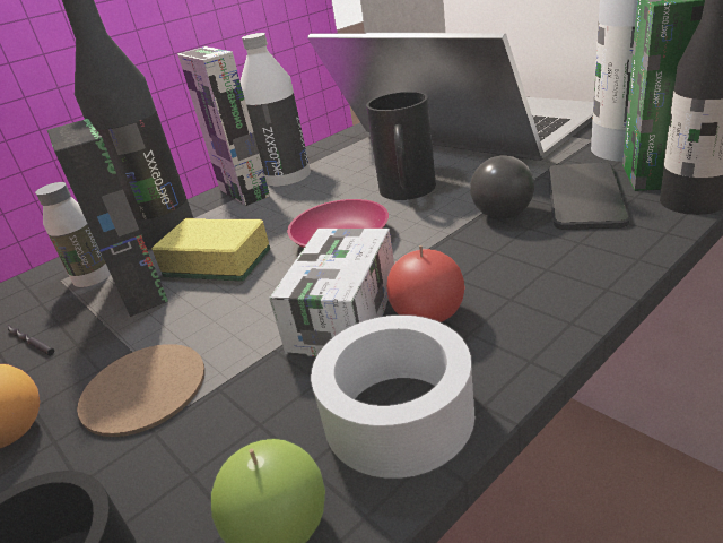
| the spot at x=322, y=413 / the phone at x=586, y=197 distance | 15.9 inches |
| closer: the spot at x=667, y=110 or the bottle at x=273, y=114 | The spot at x=667, y=110 |
| the phone at x=586, y=197 z-depth | 24.3 inches |
| the sponge at x=212, y=249 depth beyond the spot at x=394, y=332 | 6.7 inches |
| estimated depth of the spot at x=433, y=78 | 28.0 inches |
| the mug at x=414, y=140 camera range | 26.1 inches |
| the spot at x=199, y=161 camera range | 44.2 inches |
